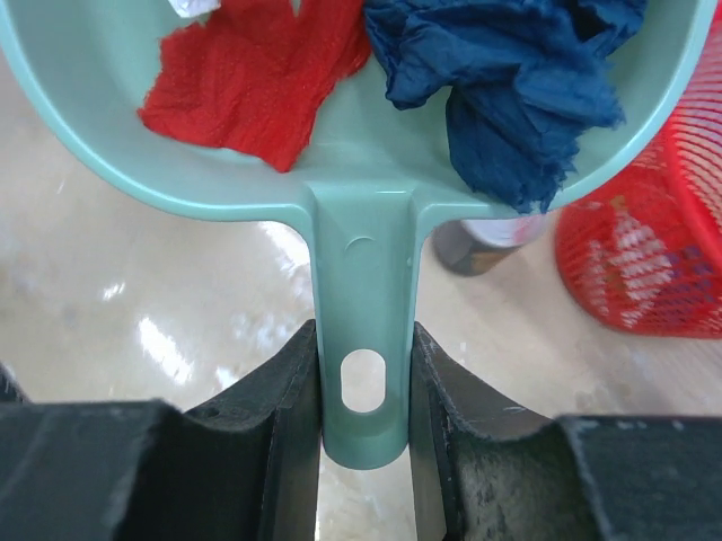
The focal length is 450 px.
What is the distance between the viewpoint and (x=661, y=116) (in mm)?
94

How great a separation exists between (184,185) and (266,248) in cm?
34.3

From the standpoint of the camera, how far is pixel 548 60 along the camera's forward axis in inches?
3.35

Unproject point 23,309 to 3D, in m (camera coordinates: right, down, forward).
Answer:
(-0.327, 0.030, 0.414)

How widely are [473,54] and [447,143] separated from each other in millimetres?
33

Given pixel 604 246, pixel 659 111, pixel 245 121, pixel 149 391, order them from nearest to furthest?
pixel 659 111, pixel 245 121, pixel 604 246, pixel 149 391

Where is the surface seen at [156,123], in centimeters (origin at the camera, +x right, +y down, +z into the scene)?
(-5.5, -4.0, 11.3)

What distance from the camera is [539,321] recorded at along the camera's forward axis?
446 mm

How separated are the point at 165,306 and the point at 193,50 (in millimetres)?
360

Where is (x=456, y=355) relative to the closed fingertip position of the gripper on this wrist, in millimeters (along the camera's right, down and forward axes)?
(86, 58, 283)

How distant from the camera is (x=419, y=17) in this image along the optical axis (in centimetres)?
9.2

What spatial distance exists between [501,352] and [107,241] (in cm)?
40.2

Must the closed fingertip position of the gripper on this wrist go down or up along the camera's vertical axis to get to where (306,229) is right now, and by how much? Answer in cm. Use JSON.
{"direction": "up", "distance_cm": 2.9}

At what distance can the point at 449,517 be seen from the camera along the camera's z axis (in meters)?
0.07

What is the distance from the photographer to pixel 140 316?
1.378 ft

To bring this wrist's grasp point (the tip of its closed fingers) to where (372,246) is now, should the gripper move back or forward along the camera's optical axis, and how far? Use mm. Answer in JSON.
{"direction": "back", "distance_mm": 37}

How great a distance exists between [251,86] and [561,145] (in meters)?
0.08

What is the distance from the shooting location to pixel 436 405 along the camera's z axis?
0.268 feet

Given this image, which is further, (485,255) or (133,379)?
(133,379)

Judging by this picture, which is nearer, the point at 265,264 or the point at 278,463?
the point at 278,463

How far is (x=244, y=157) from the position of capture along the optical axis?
0.12 m

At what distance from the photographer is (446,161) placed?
11.9 cm

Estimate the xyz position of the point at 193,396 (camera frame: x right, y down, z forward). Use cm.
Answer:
(-16.3, 11.0, 40.8)

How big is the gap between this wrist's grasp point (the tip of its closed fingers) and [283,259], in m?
0.31

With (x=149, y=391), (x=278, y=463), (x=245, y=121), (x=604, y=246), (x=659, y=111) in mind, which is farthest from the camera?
(x=149, y=391)

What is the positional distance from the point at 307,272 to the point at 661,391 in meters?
0.37

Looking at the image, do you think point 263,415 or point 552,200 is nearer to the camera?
point 263,415
